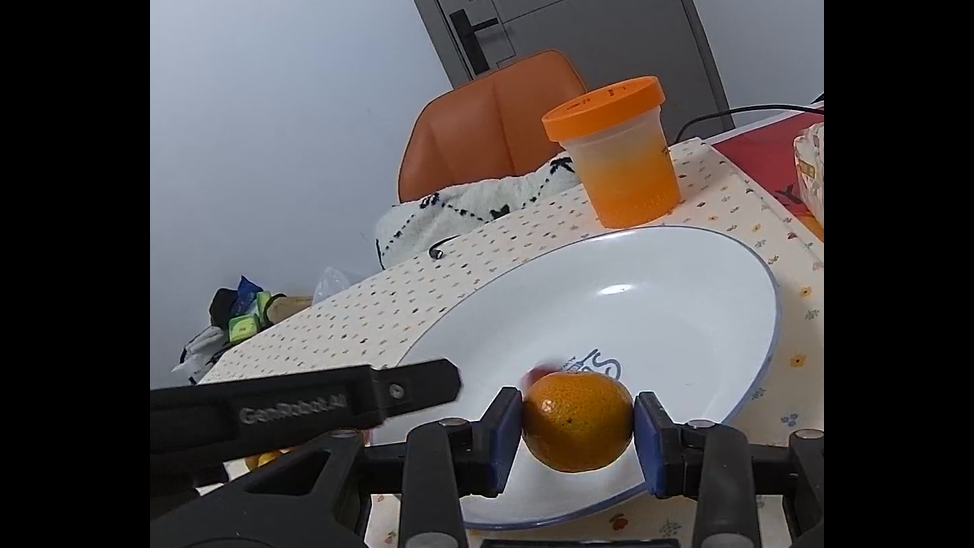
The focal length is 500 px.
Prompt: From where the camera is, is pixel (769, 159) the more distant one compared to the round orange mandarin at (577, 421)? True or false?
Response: True.

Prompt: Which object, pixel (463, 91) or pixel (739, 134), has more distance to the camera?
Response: pixel (463, 91)

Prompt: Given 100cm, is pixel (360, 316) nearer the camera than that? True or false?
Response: True.

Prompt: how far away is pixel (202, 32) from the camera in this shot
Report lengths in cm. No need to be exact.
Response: 161

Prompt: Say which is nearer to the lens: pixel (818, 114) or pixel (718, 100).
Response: pixel (818, 114)

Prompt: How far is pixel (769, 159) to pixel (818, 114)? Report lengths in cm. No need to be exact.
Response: 13

